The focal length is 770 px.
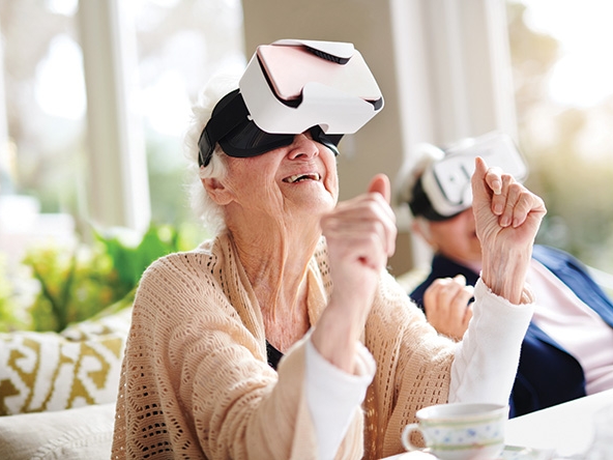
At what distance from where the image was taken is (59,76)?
162 inches

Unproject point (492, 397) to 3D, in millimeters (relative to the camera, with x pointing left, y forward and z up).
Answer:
(-295, 1215, -265)

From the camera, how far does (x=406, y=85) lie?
291 centimetres

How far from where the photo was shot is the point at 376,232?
2.89 feet

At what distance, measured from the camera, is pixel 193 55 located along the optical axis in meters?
3.90

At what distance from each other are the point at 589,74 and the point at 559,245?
0.61 meters

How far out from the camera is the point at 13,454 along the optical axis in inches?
55.6

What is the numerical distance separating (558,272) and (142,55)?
8.59 feet

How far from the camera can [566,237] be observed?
2.76 metres

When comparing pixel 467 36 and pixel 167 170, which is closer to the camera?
pixel 467 36

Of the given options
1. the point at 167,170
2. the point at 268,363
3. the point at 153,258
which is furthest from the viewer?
the point at 167,170

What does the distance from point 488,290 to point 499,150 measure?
1.01 metres

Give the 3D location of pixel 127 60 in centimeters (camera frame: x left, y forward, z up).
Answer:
(93, 401, 88)

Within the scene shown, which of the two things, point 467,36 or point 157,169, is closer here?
point 467,36

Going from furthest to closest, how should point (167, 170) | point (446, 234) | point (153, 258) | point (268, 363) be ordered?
point (167, 170), point (153, 258), point (446, 234), point (268, 363)

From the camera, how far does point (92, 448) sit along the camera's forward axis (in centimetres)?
147

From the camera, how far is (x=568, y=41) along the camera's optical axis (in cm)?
267

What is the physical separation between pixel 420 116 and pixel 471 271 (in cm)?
99

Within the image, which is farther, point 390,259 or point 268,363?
point 390,259

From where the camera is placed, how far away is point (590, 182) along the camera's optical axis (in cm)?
266

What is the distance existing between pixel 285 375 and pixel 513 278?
47 centimetres

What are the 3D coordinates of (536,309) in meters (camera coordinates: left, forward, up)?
(-0.62, 2.07, -0.21)

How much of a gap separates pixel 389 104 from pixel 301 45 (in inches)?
72.7
